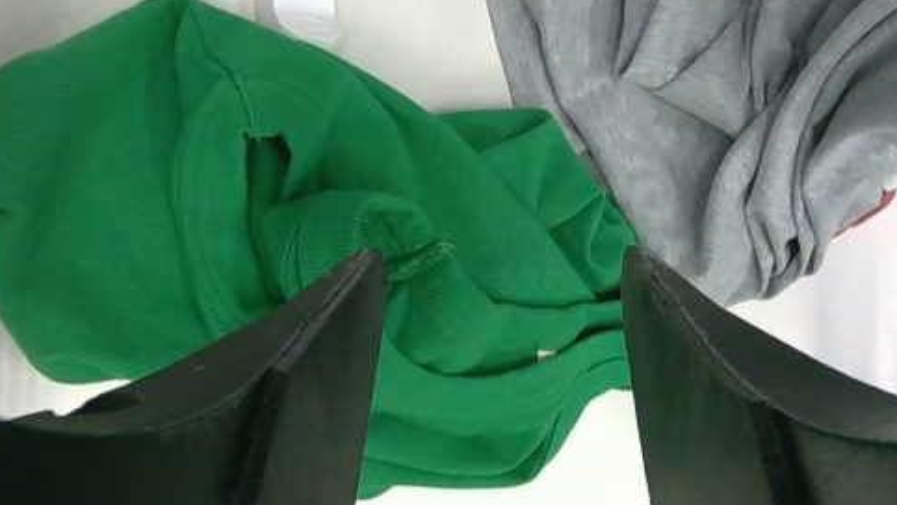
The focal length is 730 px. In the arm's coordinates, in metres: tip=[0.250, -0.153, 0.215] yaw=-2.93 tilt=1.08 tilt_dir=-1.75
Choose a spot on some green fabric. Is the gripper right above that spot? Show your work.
Green fabric: pixel (162, 171)
Going straight down, the gripper lands at: (282, 253)
Offset right in the picture ~ -0.036 m
Offset up in the picture ~ 0.030 m
Picture right, in the arm's axes = (cos(yaw), sin(yaw)) = (cos(-2.93), sin(-2.93)) = (-0.978, -0.210)
Picture up, in the arm's axes = (-sin(yaw), cos(yaw)) = (0.210, -0.978)
Move = offset right * picture right + offset up * picture up = -0.036 * (-0.978, -0.210) + 0.030 * (0.210, -0.978) = (0.042, -0.022) m
Goal = tip + move = (0.250, -0.153) + (0.042, -0.022) = (0.292, -0.175) m
Length of the move = sqrt(0.042**2 + (-0.022)**2) = 0.047 m
Lined up (within 0.02 m)? 0.047 >= 0.02, so no
